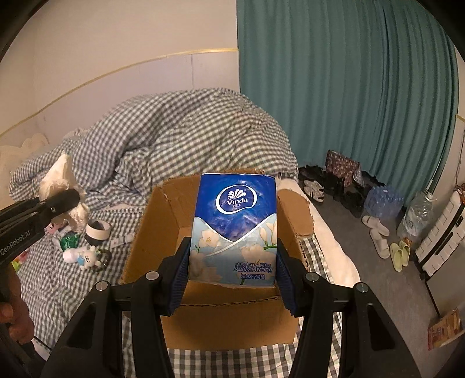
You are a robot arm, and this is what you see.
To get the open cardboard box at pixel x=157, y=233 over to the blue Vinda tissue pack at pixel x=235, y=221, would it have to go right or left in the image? right
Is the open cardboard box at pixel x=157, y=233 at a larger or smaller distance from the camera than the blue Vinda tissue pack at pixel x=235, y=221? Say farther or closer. farther
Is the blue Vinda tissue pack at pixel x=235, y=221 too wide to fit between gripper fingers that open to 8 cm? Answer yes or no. no
